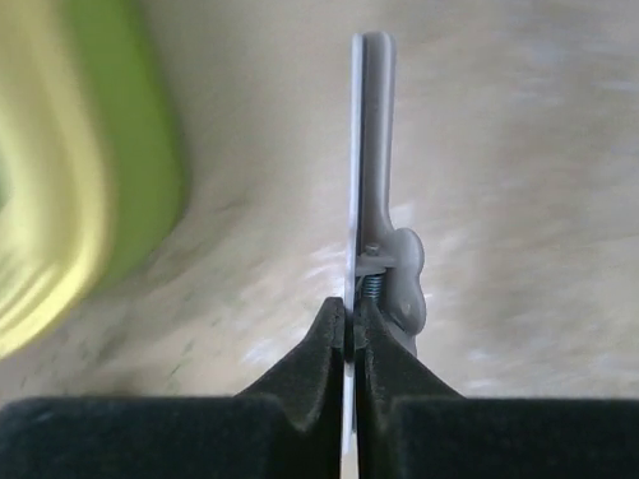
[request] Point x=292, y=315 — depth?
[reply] 11.6 inches
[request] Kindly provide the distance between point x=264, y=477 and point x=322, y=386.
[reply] 1.9 inches
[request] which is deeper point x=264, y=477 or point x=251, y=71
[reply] point x=251, y=71
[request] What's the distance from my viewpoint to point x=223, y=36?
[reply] 11.5 inches
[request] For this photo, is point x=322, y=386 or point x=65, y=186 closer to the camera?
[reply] point x=322, y=386
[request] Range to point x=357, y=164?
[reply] 5.8 inches
